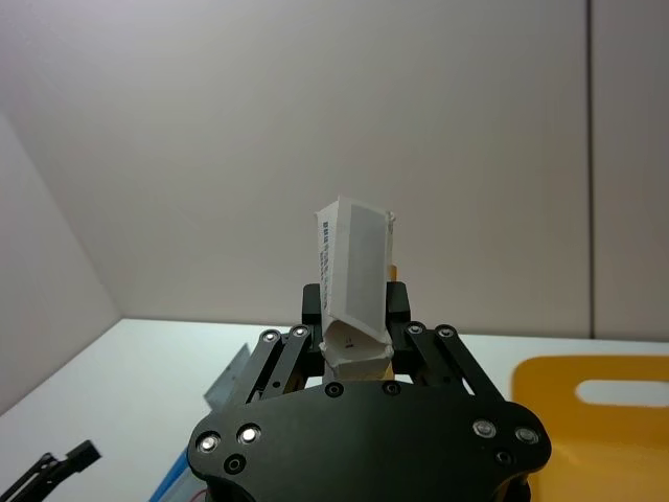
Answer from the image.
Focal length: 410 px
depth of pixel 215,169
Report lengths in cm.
It's about 62.6 centimeters away.

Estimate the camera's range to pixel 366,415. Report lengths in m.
0.111 meters from the camera.

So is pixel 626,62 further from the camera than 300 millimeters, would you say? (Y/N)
Y

